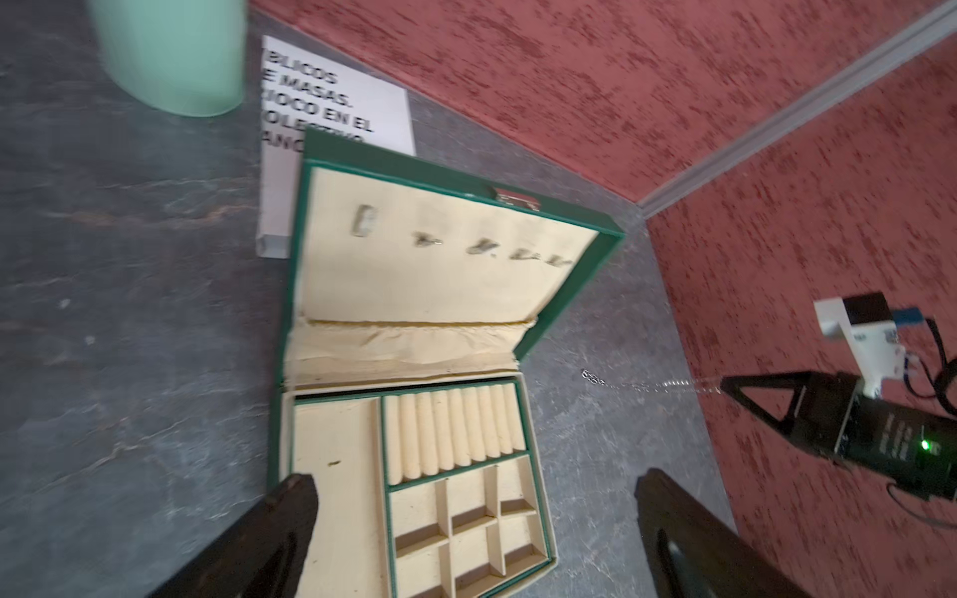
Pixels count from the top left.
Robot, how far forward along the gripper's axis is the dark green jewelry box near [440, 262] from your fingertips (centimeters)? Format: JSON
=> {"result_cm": 15.9}
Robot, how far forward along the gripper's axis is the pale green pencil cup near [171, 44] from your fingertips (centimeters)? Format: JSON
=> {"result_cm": 25.6}
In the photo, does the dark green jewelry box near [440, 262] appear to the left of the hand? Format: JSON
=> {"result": true}
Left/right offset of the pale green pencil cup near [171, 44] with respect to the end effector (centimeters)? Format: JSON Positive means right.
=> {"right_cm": -23.8}
